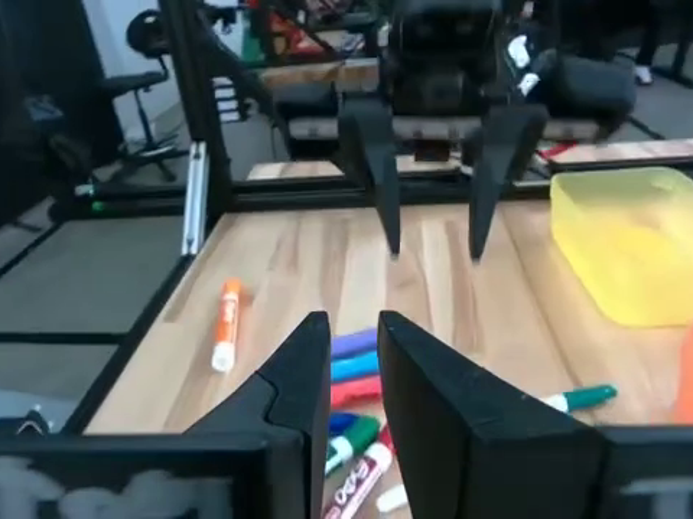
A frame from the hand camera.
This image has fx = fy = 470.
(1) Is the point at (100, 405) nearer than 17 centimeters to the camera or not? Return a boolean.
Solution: false
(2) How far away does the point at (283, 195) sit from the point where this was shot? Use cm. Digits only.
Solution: 66.5
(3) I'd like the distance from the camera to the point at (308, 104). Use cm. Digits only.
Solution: 26.2
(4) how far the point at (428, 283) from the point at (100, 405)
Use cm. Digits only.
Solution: 32.3
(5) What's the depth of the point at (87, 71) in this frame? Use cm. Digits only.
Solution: 322.2
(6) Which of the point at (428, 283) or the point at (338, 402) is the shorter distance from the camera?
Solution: point at (338, 402)
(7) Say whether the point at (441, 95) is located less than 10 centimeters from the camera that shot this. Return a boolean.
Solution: false
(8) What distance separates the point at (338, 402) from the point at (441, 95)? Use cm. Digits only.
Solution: 22.4
